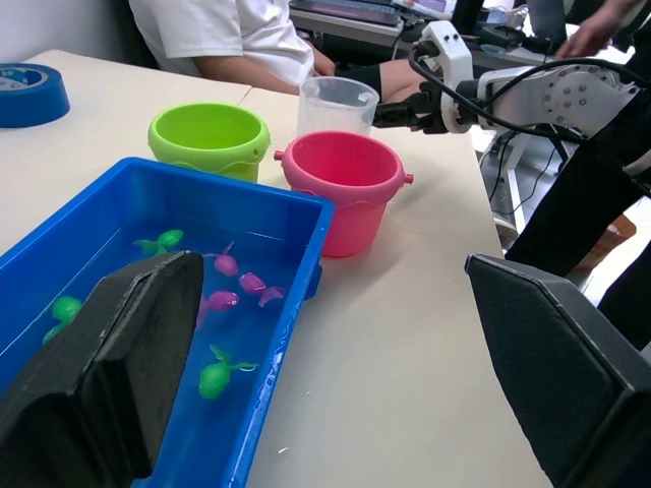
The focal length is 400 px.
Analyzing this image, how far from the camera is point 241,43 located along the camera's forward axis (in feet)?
2.807

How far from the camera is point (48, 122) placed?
1.849 feet

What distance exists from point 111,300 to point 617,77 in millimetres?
443

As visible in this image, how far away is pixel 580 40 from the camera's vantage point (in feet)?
2.081

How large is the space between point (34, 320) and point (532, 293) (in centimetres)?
31.8

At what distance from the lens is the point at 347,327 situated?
341 millimetres

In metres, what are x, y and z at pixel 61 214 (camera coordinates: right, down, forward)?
(-0.192, -0.021, 0.288)

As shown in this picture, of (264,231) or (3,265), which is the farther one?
(264,231)

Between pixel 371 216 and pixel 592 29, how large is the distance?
0.530 m

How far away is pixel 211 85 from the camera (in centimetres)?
75.0

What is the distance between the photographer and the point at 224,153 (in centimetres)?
37.6

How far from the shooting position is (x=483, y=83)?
409 millimetres

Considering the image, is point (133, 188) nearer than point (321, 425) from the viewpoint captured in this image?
No

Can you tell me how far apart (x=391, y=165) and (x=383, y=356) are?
0.191 metres

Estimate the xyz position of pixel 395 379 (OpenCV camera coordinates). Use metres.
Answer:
(0.055, 0.107, 0.311)

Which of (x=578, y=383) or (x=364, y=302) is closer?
(x=578, y=383)

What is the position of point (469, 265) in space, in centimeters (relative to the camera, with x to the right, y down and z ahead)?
(3.7, 0.6, 10.2)

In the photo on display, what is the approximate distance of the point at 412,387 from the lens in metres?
0.308

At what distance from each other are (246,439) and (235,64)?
847 mm

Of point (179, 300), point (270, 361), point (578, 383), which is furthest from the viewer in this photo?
point (270, 361)

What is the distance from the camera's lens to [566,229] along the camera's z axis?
0.841 meters

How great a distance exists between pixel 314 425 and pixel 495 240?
0.317 m

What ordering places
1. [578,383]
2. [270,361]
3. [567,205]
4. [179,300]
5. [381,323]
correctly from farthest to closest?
[567,205] > [381,323] > [270,361] > [179,300] > [578,383]
